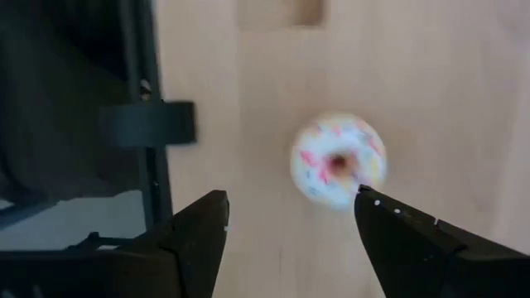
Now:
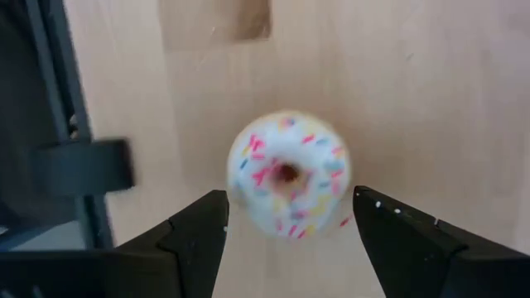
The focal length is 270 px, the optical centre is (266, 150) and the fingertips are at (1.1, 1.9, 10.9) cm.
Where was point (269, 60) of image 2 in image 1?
[320, 44]
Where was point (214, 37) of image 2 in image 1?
[278, 20]
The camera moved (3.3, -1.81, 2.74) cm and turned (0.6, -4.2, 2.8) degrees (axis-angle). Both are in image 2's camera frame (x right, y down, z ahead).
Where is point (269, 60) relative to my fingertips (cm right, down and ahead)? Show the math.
In image 1: (320, 44)
Lens distortion: small
Without the rotation = (320, 44) rotated by (-0.6, 4.2, -2.8) degrees = (335, 42)
Shift in x = 335 - 269 = 66 px
Pixels from centre = 335 - 266 = 69 px
Depth = (focal length · move right - pixels from centre · move ahead) / shift = (270 · 3.3 - 69 · 2.74) / 66 = (891 - 189.06) / 66 = 701.94 / 66 = 10.6 cm
Right of the camera = (x - centre x) · depth / focal length = (269 - 266) · 10.6 / 270 = 0.1 cm
Down from the camera = (y - centre y) · depth / focal length = (60 - 150) · 10.6 / 270 = -3.5 cm
From the fingertips = (right, down, depth) - fingertips = (0.1, -3.5, 10.6) - (1.1, 1.9, 10.9) = (-1.0, -5.4, -0.3) cm
Between the fingers? no
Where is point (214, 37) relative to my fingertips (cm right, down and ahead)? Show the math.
In image 1: (278, 20)
Lens distortion: small
Without the rotation = (278, 20) rotated by (-0.6, 4.2, -2.8) degrees = (291, 22)
Shift in x = 291 - 214 = 77 px
Pixels from centre = 291 - 266 = 25 px
Depth = (focal length · move right - pixels from centre · move ahead) / shift = (270 · 3.3 - 25 · 2.74) / 77 = (891 - 68.5) / 77 = 822.5 / 77 = 10.7 cm
Right of the camera = (x - centre x) · depth / focal length = (214 - 266) · 10.7 / 270 = -2.1 cm
Down from the camera = (y - centre y) · depth / focal length = (37 - 150) · 10.7 / 270 = -4.5 cm
From the fingertips = (right, down, depth) - fingertips = (-2.1, -4.5, 10.7) - (1.1, 1.9, 10.9) = (-3.2, -6.4, -0.2) cm
Between the fingers? no
